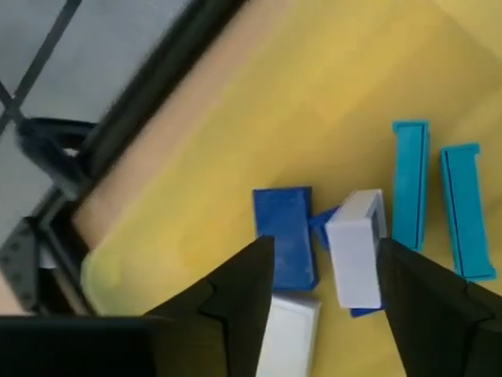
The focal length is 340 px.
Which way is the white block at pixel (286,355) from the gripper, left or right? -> Left
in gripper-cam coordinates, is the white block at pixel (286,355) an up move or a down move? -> Down
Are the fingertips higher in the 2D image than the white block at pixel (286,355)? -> Yes
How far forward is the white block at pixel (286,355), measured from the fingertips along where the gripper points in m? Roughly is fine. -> 0.06 metres
